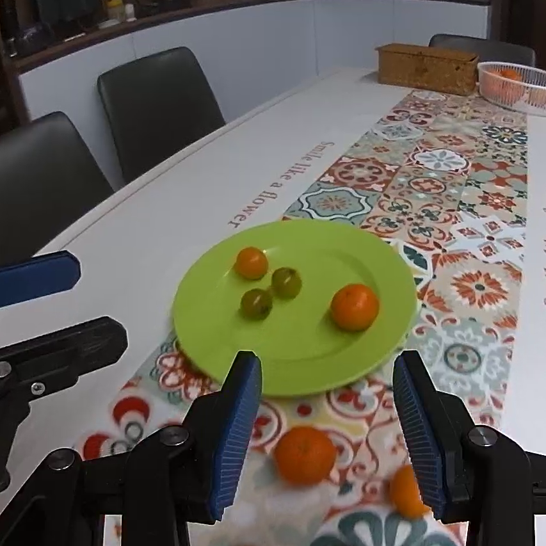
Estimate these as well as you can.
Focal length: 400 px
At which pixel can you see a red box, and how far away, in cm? There isn't a red box in this view.
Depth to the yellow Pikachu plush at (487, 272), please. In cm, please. I can't find the yellow Pikachu plush in this picture.
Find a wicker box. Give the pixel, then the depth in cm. (427, 68), 90cm
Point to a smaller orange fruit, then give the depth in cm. (408, 493), 20cm
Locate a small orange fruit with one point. (251, 262)
